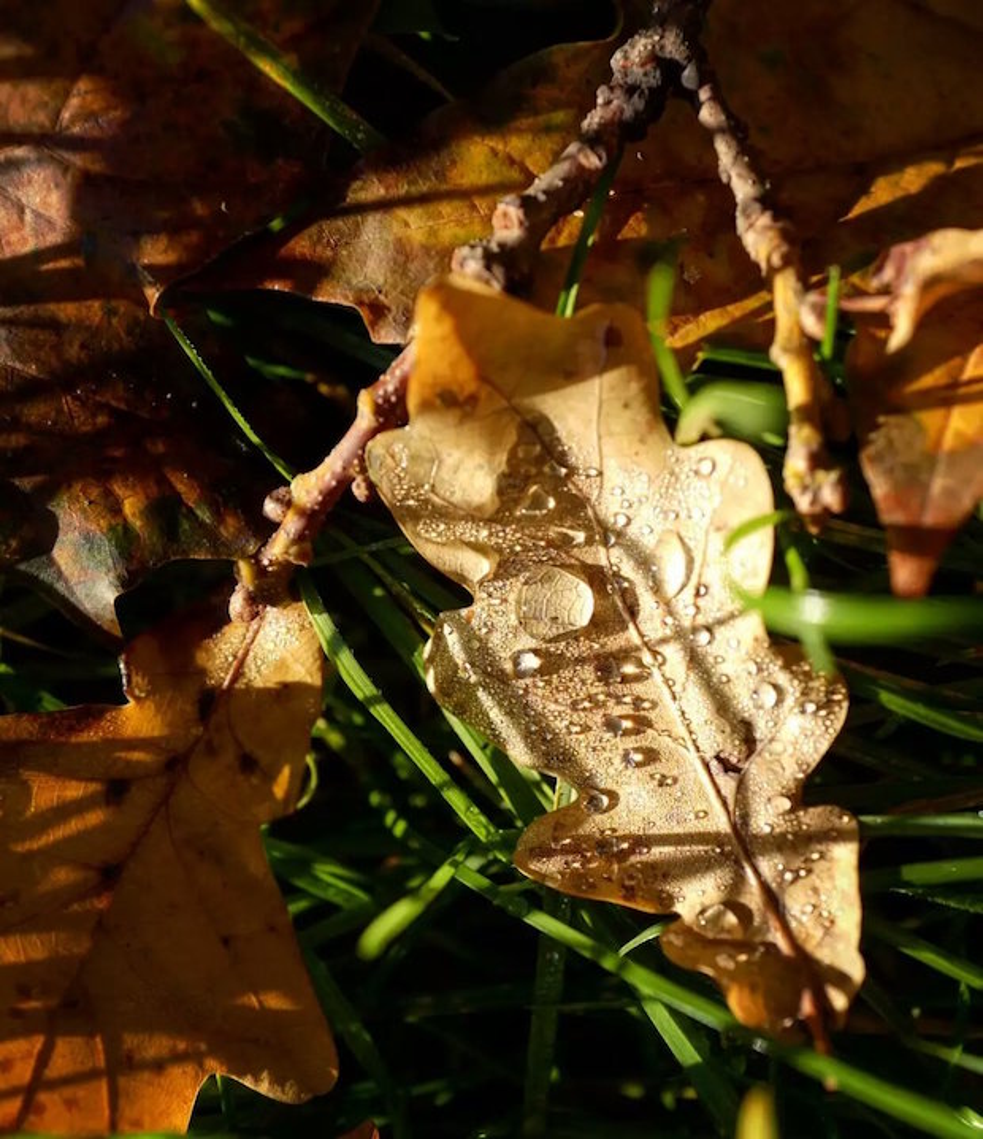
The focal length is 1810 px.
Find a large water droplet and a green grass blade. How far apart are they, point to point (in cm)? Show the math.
Large water droplet: at (554, 603), depth ≈ 18.5 cm
Green grass blade: at (390, 714), depth ≈ 20.4 cm
Difference in the image plane ≈ 2.2 cm
Depth difference = 20.4 - 18.5 = 1.9 cm
Straight-line distance = √(difference in the image plane² + depth difference²) = √(2.2² + 1.9²) = 2.9 cm
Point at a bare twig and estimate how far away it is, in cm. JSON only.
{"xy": [574, 162], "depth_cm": 18.1}
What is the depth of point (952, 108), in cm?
19.2
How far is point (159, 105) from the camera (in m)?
0.194
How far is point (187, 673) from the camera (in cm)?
20.3
